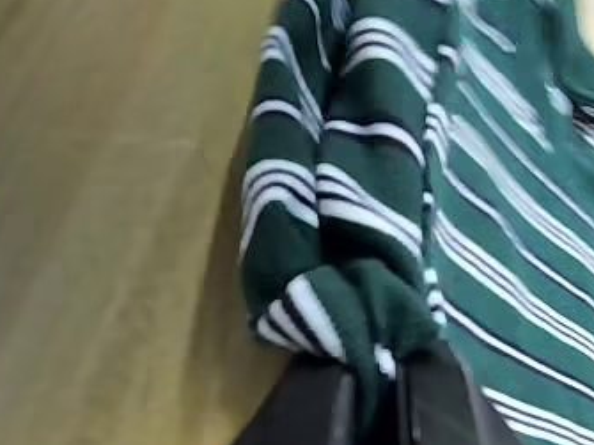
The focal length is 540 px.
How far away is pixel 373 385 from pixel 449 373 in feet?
0.037

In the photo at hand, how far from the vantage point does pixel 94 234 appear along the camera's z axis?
110 millimetres

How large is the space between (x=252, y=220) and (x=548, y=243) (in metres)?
0.138

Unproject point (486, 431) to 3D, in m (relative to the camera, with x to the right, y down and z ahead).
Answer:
(0.024, 0.026, 0.064)

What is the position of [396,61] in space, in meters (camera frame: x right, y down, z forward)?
(0.024, -0.039, 0.137)

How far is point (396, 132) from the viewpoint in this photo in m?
0.123

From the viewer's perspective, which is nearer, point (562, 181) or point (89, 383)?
point (89, 383)

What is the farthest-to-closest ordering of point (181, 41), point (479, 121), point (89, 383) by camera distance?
point (479, 121) → point (181, 41) → point (89, 383)

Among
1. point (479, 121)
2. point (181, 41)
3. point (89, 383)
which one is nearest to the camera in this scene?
point (89, 383)

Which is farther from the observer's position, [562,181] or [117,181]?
[562,181]

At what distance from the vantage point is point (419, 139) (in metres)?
0.126

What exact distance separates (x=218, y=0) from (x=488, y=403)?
0.122m

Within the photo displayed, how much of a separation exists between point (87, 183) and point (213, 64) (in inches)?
1.83

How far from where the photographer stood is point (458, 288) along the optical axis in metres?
0.156

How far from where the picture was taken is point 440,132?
0.143 metres

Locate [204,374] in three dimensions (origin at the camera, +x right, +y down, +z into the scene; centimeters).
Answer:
(-2.0, 3.3, 11.4)

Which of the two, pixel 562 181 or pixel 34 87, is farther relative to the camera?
pixel 562 181

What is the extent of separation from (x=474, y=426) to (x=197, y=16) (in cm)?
11.9

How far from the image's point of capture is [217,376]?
0.378 ft

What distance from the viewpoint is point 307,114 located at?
0.130 metres

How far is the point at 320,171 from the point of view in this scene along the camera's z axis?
117 mm

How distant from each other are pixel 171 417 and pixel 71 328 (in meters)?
0.026

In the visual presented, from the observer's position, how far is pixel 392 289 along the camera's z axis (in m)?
0.084
